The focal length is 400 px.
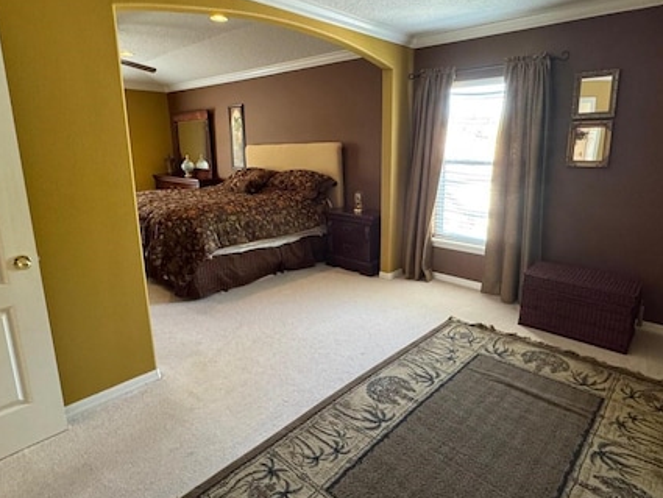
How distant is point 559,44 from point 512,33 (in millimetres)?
416

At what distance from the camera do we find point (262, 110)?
5.77m

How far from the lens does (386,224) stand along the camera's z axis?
4.26 meters

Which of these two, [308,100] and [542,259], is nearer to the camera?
[542,259]

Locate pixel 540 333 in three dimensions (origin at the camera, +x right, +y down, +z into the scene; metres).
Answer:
(1.61, 0.64, 2.96)

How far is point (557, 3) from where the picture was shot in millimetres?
2774

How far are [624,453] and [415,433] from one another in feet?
3.18

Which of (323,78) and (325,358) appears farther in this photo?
(323,78)

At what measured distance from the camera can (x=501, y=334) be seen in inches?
116

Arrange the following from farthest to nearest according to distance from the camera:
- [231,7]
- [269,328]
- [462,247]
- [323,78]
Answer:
[323,78] → [462,247] → [269,328] → [231,7]

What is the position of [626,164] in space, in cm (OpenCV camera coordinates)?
(224, -64, 282)

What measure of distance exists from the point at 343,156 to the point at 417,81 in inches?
49.6

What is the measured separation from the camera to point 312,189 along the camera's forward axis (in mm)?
4703

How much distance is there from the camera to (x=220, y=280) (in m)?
3.98

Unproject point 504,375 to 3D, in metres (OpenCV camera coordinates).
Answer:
(1.10, 0.79, 2.45)

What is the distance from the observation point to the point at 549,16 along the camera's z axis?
2955 mm

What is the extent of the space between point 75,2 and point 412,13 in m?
2.34

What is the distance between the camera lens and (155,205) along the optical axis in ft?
14.6

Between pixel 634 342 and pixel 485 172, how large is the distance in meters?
1.83

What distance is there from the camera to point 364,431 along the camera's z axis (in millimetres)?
2043

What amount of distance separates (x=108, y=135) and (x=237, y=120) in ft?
14.2

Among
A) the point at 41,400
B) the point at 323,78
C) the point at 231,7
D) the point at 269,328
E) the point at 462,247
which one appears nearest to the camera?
the point at 41,400

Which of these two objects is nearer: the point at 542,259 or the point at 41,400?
the point at 41,400
